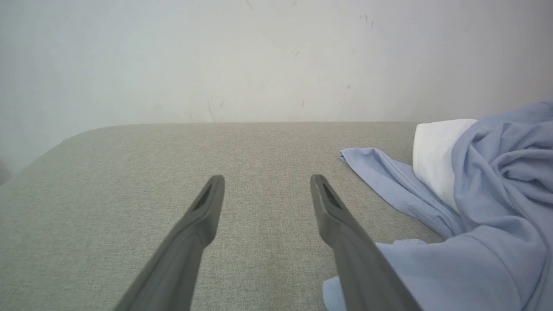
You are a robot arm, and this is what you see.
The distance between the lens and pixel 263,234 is 21.1 cm.
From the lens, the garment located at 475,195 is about 18.3 cm away.
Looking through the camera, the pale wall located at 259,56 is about 53.7 cm away.
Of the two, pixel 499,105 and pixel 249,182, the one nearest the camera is pixel 249,182.
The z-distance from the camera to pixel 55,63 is 51.0 cm.
